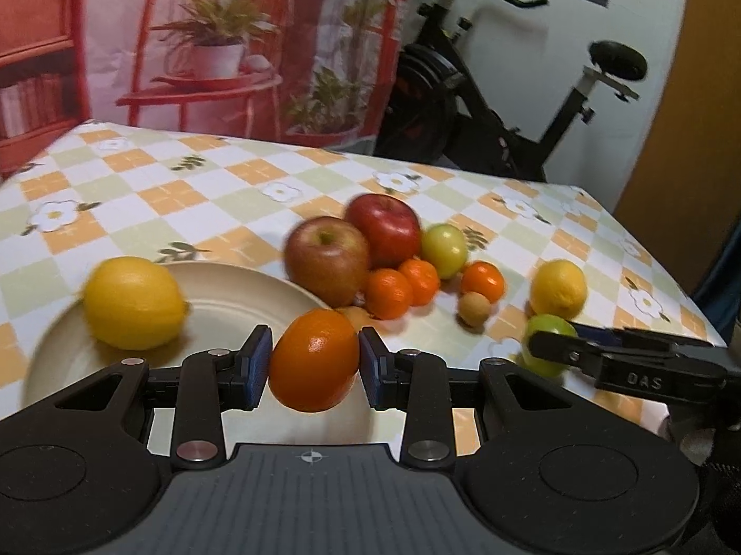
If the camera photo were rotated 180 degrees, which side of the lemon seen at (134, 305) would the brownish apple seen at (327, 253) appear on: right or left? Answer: left
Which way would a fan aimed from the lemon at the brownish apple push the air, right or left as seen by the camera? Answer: right
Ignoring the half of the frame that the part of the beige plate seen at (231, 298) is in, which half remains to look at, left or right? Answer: right
